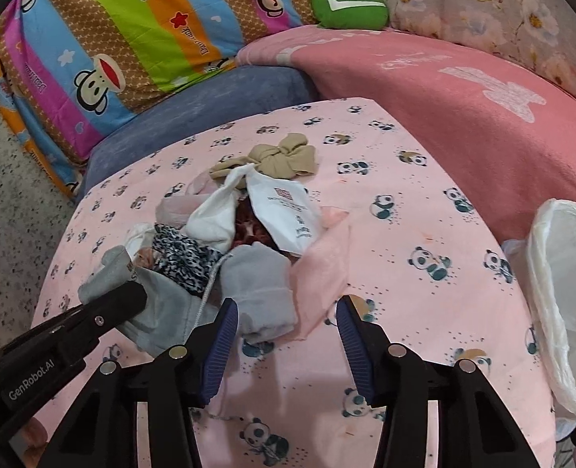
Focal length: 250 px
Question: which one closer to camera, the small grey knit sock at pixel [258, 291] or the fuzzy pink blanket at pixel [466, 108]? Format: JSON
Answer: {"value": "small grey knit sock"}

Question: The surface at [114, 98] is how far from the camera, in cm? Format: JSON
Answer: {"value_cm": 60.5}

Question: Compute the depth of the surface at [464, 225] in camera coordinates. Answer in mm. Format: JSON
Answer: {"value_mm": 183}

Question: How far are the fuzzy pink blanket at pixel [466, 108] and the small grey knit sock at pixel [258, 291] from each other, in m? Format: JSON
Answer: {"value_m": 0.400}

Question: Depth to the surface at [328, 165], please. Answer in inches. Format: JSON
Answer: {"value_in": 10.6}

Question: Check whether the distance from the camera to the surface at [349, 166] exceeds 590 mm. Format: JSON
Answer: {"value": false}

